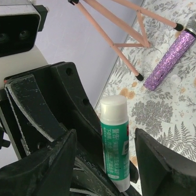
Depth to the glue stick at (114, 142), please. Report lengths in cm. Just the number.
13.3
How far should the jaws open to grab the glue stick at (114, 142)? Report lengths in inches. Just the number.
0.7
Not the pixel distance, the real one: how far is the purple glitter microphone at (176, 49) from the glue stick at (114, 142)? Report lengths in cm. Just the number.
46.2
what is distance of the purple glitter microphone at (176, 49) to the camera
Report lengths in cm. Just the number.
51.5
